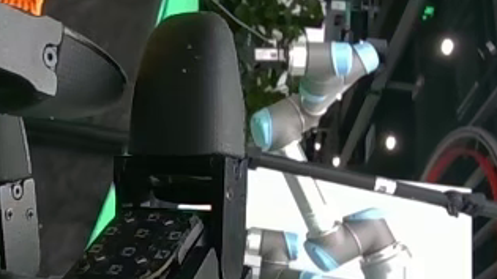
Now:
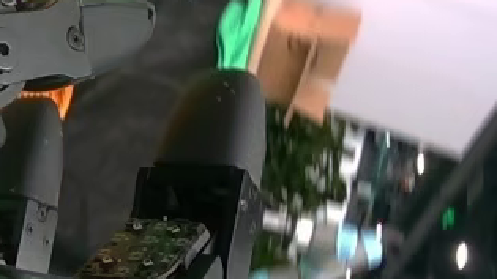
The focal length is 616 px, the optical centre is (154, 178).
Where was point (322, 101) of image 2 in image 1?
out of view
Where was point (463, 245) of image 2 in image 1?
[446, 35]
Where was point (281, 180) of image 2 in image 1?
[256, 18]
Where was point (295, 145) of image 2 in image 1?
out of view
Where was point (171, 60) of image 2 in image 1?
out of view
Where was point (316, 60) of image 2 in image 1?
out of view
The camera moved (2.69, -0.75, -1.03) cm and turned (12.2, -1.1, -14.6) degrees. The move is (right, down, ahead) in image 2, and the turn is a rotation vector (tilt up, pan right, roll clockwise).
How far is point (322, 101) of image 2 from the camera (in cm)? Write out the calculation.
In image 1: out of view, so can't triangulate
Depth ≈ 274.7 cm
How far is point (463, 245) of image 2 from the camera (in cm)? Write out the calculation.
In image 1: (446, 35)
Lens distortion: small
Without the rotation = (446, 35) rotated by (-12.2, 1.1, 14.6) degrees = (467, 245)
Shift in x = 467 - 463 = 4 px, too small to triangulate
Depth ≈ 573.5 cm
